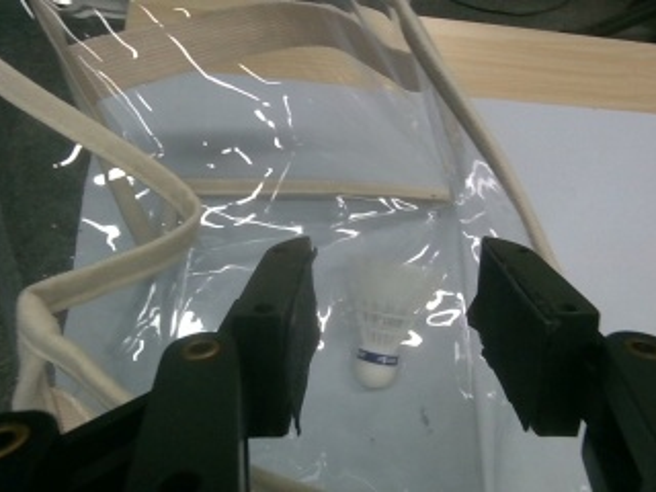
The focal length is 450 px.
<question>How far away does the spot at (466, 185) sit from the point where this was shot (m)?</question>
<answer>0.339 m</answer>
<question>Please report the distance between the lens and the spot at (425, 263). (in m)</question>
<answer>0.313 m</answer>
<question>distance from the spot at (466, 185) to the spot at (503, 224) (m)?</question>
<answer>0.041 m</answer>
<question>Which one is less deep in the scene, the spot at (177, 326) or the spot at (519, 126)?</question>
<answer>The spot at (177, 326)</answer>
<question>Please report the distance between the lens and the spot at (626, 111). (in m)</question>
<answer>0.409 m</answer>
